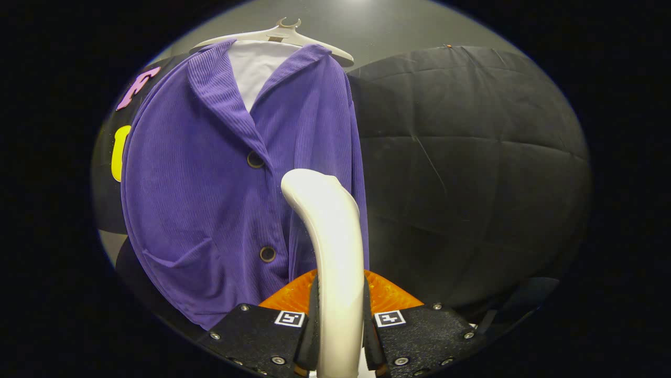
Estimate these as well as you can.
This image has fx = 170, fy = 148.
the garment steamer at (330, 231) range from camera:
4.9 inches
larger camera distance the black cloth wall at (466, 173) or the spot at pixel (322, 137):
the black cloth wall at (466, 173)
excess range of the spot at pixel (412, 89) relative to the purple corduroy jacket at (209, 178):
15.8 inches
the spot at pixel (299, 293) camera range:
3.8 inches
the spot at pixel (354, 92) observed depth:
31.4 inches
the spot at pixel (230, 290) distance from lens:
6.1 inches
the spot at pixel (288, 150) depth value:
7.5 inches
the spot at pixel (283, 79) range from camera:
6.3 inches
